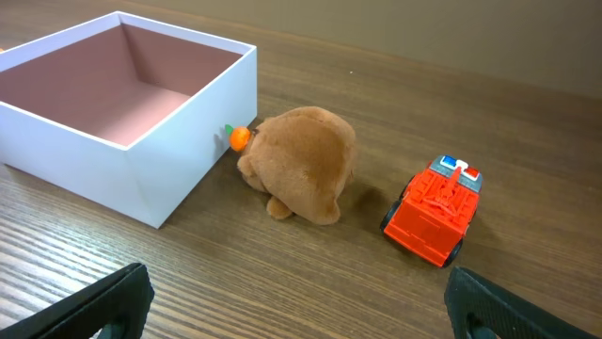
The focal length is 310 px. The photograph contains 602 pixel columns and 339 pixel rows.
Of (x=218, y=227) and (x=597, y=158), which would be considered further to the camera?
(x=597, y=158)

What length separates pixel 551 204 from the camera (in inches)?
12.73

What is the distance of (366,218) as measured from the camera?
28.8 cm

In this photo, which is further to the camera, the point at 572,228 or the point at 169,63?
the point at 169,63

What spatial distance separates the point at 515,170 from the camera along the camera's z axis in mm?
358

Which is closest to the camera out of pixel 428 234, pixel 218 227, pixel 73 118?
pixel 428 234

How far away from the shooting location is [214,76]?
1.205ft

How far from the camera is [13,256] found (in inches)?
9.15

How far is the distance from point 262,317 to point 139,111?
11.37 inches

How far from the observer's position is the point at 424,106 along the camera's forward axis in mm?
443

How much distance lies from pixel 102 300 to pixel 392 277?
22.2 centimetres

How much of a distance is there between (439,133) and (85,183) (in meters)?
0.395

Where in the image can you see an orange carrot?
[240,139]

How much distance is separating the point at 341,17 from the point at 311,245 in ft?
1.479

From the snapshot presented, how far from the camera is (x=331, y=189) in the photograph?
0.247 metres

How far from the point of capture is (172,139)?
0.771 feet

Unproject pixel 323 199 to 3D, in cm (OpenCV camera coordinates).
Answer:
(2.0, 2.5, 24.9)

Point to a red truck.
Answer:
[433,209]

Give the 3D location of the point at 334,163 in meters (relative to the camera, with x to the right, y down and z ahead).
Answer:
(0.028, -0.004, 0.241)
